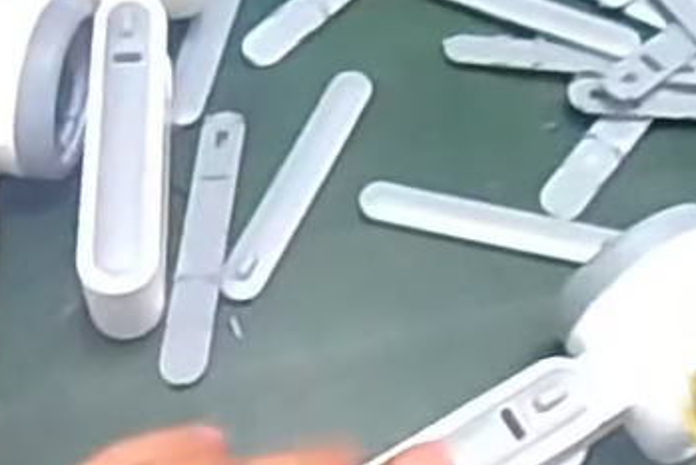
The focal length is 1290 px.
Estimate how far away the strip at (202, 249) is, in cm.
41.7
